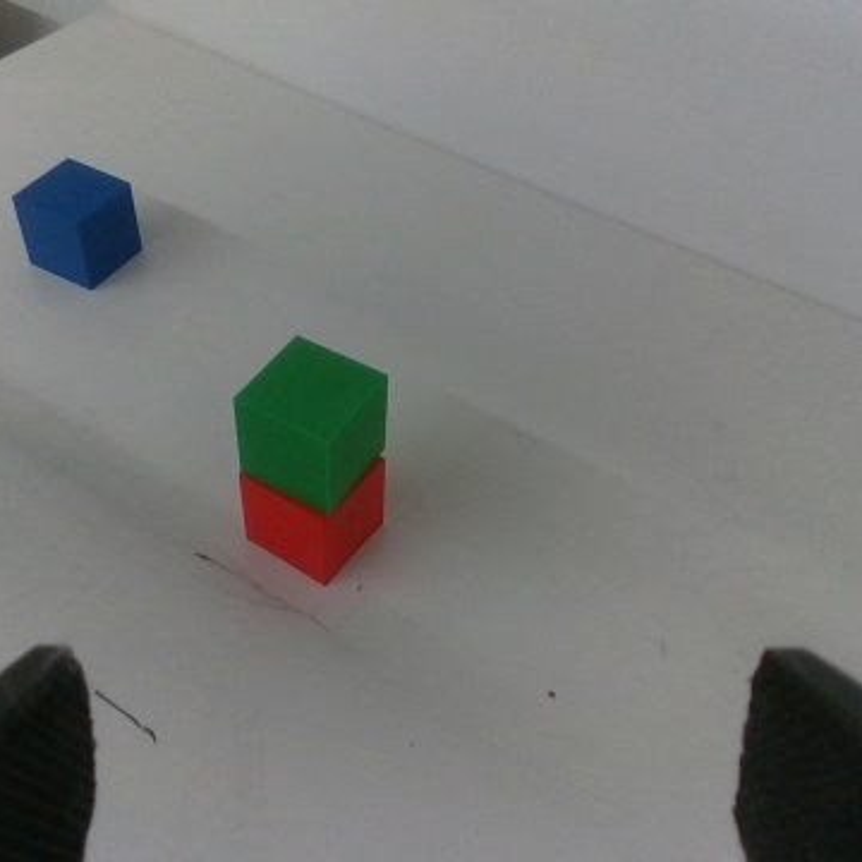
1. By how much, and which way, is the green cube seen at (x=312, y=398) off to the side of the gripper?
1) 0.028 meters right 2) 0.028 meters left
2
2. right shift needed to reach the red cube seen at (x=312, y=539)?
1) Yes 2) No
2
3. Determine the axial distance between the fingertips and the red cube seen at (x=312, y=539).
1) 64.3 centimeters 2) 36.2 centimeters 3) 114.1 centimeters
2
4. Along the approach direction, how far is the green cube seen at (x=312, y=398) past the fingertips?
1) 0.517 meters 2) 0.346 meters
2
